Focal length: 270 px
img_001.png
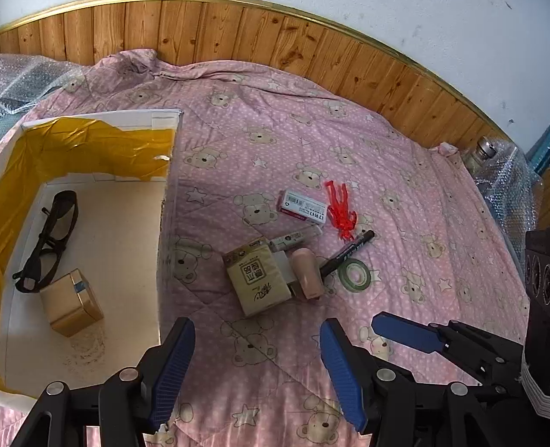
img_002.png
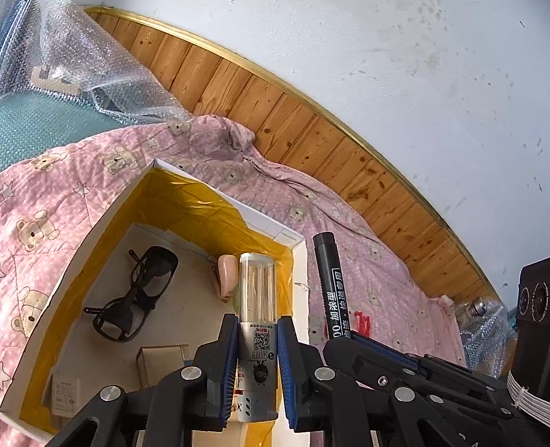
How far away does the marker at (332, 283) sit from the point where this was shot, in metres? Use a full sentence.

Judging by eye, the marker at (332, 283) is 0.148 m from the camera.

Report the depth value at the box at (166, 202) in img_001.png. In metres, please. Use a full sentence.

The range from the camera to the box at (166, 202) in img_001.png is 0.199 m.

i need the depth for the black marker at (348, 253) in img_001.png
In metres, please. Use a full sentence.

The black marker at (348, 253) in img_001.png lies at roughly 0.360 m from the camera.

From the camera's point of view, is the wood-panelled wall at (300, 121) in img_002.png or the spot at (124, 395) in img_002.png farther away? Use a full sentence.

Between the spot at (124, 395) in img_002.png and the wood-panelled wall at (300, 121) in img_002.png, the one lying at greater depth is the wood-panelled wall at (300, 121) in img_002.png.

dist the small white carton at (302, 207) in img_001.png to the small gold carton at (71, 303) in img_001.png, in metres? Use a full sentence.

Measured in 3D, the distance from the small white carton at (302, 207) in img_001.png to the small gold carton at (71, 303) in img_001.png is 0.314 m.

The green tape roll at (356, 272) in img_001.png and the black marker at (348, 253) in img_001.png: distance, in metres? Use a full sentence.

distance from the green tape roll at (356, 272) in img_001.png to the black marker at (348, 253) in img_001.png is roughly 0.030 m

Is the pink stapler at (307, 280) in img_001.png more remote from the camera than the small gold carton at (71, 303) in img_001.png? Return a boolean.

True

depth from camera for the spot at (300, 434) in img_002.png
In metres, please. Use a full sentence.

The camera is separated from the spot at (300, 434) in img_002.png by 0.165 m.

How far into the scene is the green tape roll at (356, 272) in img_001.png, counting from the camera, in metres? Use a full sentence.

The distance from the camera to the green tape roll at (356, 272) in img_001.png comes out to 0.355 m.

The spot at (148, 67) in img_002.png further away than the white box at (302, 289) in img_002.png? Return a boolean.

True

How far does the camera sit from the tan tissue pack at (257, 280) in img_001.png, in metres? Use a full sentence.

The tan tissue pack at (257, 280) in img_001.png is at a depth of 0.274 m.

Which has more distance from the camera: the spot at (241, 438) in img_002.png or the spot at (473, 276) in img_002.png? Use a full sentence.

Given the spot at (473, 276) in img_002.png and the spot at (241, 438) in img_002.png, the farther one from the lens is the spot at (473, 276) in img_002.png.

